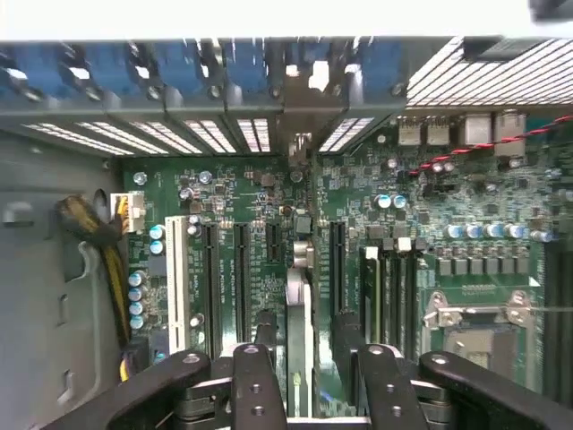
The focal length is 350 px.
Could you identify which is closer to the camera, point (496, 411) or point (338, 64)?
point (496, 411)

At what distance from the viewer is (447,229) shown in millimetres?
229

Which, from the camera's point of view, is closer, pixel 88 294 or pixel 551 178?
pixel 88 294

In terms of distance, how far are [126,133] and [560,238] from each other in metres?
0.269

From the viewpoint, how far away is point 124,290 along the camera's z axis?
0.222 metres

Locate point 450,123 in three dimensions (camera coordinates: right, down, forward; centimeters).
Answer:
(10.1, -5.9, 21.4)

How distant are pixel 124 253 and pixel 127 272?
0.042 feet

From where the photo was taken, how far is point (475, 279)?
0.766ft

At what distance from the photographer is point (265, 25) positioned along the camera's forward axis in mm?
77

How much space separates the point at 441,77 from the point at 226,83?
3.36 inches

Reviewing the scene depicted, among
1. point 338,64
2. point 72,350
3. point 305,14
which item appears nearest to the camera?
point 305,14

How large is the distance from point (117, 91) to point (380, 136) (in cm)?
15.4

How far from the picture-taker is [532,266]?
234 millimetres

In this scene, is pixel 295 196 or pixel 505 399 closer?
pixel 505 399

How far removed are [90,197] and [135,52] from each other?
0.396 ft

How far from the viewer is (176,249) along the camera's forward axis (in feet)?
0.714

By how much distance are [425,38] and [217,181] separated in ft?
0.548

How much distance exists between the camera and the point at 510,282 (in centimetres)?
23.4

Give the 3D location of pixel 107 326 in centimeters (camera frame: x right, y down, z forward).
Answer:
(-11.0, 6.6, 21.5)

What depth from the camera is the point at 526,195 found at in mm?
233

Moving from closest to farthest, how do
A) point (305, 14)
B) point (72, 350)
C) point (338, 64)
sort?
point (305, 14)
point (338, 64)
point (72, 350)

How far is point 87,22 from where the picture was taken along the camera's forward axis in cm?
7.6

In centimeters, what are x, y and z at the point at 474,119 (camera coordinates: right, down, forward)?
(10.9, -5.8, 20.2)
